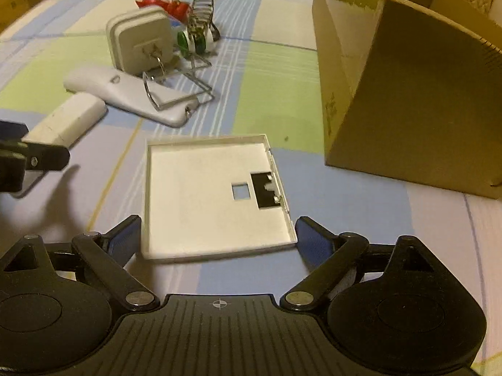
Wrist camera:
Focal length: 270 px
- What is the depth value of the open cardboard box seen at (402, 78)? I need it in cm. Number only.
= 12.3
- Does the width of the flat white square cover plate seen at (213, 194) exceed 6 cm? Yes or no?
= yes
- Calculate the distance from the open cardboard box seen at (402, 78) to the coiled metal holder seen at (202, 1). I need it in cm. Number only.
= 25.2
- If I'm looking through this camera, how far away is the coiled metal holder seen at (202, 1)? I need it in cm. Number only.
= 29.2
